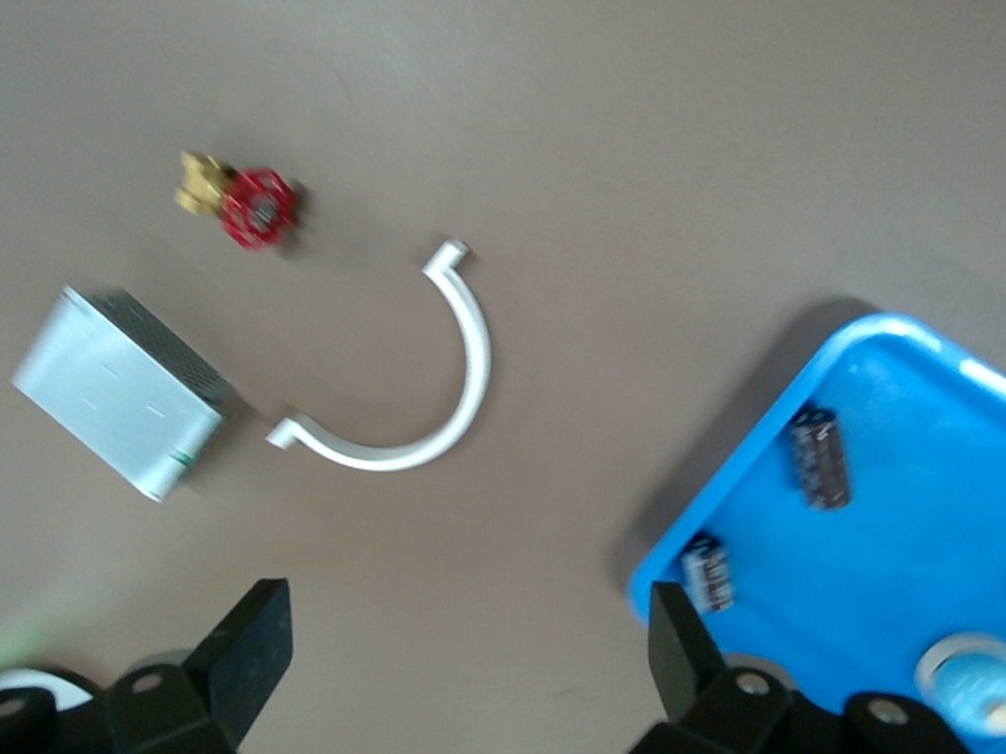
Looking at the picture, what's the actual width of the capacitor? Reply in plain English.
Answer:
The real width of the capacitor is roughly 3.0 cm.
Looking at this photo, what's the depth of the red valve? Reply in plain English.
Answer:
The picture puts the red valve at a depth of 37.7 cm.
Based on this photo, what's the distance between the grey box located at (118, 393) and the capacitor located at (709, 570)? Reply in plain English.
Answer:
The 3D distance between the grey box and the capacitor comes to 43.1 cm.
